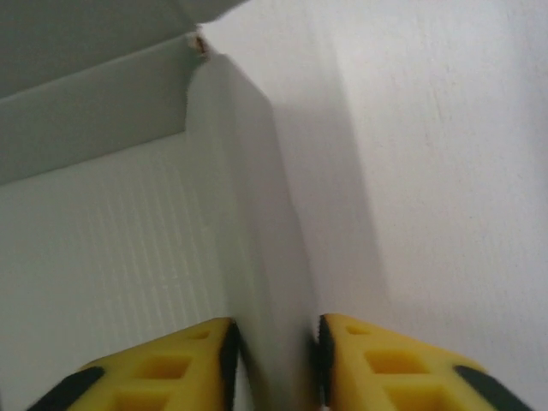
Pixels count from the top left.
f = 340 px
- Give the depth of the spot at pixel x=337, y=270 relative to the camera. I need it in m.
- about 0.107 metres
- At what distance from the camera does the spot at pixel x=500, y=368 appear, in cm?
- about 10.0 centimetres
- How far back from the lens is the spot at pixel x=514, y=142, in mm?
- about 98 millimetres
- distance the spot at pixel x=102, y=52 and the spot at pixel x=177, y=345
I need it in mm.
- about 66 millimetres
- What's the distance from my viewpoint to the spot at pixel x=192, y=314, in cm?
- about 11.8 centimetres
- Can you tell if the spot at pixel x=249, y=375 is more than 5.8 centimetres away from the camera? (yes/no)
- yes
